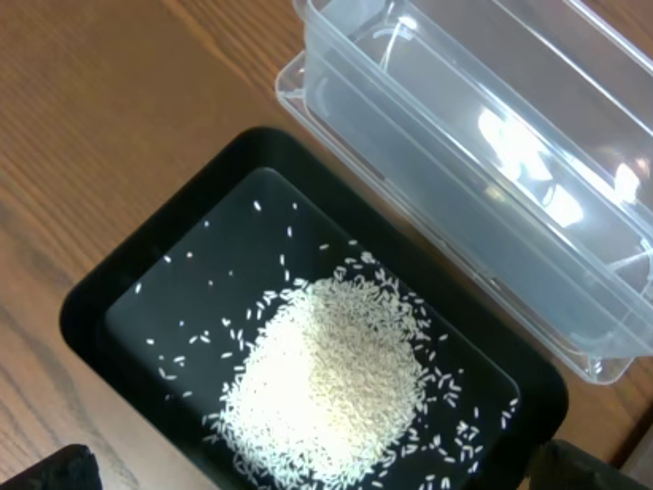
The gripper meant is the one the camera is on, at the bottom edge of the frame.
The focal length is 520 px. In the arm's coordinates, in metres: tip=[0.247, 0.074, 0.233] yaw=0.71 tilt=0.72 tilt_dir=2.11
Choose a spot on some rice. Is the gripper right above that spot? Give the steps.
Rice: at (324, 382)
Spot straight below the gripper: (253, 433)
Error right in the picture ≈ 0.046 m
Error up in the picture ≈ 0.033 m
Picture right, in the arm's axes = (cos(yaw), sin(yaw)) = (cos(0.71), sin(0.71)) = (0.758, 0.652)
Picture up, in the arm's axes = (-sin(yaw), cos(yaw)) = (-0.652, 0.758)
Move = error right * picture right + error up * picture up = 0.046 * (0.758, 0.652) + 0.033 * (-0.652, 0.758) = (0.013, 0.055) m
New position = tip + move = (0.247, 0.074) + (0.013, 0.055) = (0.260, 0.129) m
Length of the move = sqrt(0.013^2 + 0.055^2) = 0.057 m
Lined up (within 0.02 m)? 0.057 >= 0.02, so no
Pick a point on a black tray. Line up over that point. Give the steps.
Black tray: at (119, 311)
Spot straight below the gripper: (253, 433)
Error right in the picture ≈ -0.089 m
Error up in the picture ≈ 0.076 m
Picture right, in the arm's axes = (cos(yaw), sin(yaw)) = (cos(0.71), sin(0.71)) = (0.758, 0.652)
Picture up, in the arm's axes = (-sin(yaw), cos(yaw)) = (-0.652, 0.758)
Move = error right * picture right + error up * picture up = -0.089 * (0.758, 0.652) + 0.076 * (-0.652, 0.758) = (-0.117, 0.000) m
New position = tip + move = (0.247, 0.074) + (-0.117, 0.000) = (0.130, 0.074) m
Length of the move = sqrt((-0.117)^2 + 0.000^2) = 0.117 m
Lined up to begin with (within 0.02 m)? 0.117 >= 0.02, so no
